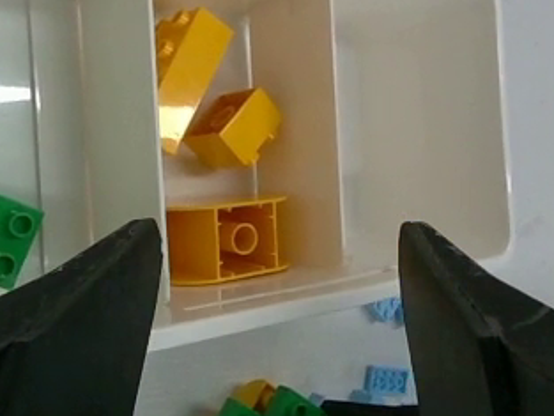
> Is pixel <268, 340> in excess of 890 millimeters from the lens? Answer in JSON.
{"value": false}
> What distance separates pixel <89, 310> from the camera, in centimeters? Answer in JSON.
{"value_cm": 10.4}
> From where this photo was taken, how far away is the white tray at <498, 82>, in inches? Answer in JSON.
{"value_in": 12.9}
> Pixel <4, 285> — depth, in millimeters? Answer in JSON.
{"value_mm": 262}
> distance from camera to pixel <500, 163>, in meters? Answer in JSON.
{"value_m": 0.330}
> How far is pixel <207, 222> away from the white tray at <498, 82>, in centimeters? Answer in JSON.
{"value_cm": 15.6}
